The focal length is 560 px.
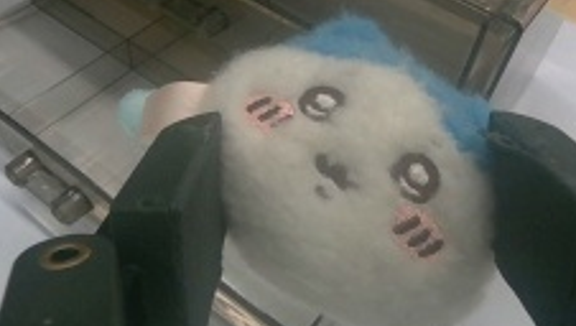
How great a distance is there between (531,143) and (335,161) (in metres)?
0.03

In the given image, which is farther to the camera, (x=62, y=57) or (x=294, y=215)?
(x=62, y=57)

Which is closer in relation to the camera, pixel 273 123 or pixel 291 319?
pixel 273 123

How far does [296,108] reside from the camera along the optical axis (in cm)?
9.2

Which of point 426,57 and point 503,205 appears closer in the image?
point 503,205

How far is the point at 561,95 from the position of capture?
28.1cm

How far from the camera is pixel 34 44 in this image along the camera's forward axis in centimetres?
27.2

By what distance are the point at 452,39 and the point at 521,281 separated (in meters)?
0.09

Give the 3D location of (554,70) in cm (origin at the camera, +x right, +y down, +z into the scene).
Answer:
(14.5, -5.1, 29.4)

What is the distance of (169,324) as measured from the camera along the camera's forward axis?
7.3 centimetres

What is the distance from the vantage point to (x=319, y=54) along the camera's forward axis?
3.83 inches

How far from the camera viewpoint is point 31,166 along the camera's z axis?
0.673 ft

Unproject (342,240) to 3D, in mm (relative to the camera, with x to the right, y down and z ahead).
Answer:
(9, 12, 87)

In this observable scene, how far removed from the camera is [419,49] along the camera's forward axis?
0.16 metres

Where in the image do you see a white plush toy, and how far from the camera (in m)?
(355, 189), 0.088 m

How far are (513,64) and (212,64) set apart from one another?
0.493ft

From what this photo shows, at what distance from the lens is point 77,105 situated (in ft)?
0.81

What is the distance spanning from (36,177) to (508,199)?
173 mm
